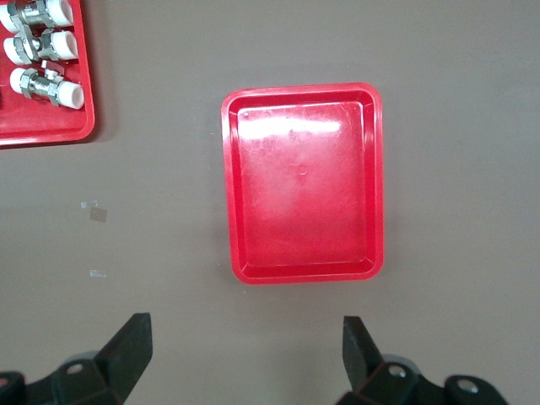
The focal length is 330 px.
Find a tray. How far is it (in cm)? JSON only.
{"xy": [302, 145], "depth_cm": 56.6}
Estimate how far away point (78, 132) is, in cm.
54.9
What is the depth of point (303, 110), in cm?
55.8
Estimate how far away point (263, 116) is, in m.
0.562
